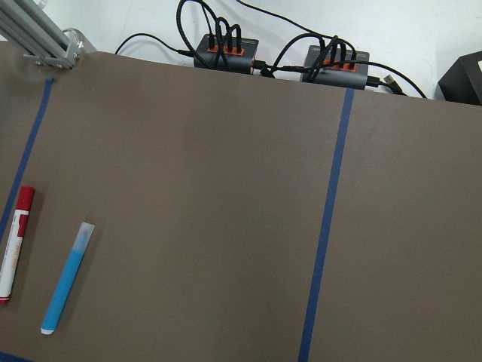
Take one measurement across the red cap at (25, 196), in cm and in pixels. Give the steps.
Real span ~ 3.0 cm
Edges: (22, 210), (28, 186)
Apparent span = sqrt((28 - 22)**2 + (210 - 186)**2) = 25 px
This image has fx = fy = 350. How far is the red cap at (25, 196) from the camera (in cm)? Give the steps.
Depth = focal length * real span / apparent span = 350 * 3.0 / 25 = 42.0 cm
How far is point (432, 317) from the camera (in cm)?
37.0
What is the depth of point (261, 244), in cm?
40.7
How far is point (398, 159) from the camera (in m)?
0.41
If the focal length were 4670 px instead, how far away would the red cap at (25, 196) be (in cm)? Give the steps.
Depth = focal length * real span / apparent span = 4670 * 3.0 / 25 = 560.4 cm
